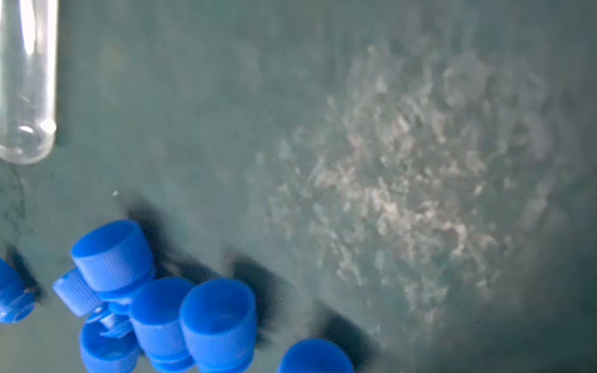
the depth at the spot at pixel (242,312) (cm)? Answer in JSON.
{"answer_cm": 10.6}
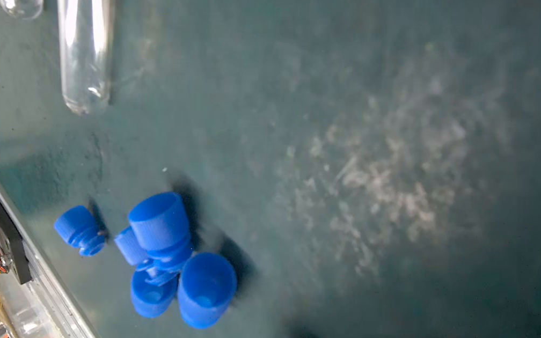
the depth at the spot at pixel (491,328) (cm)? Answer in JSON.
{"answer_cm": 6.0}
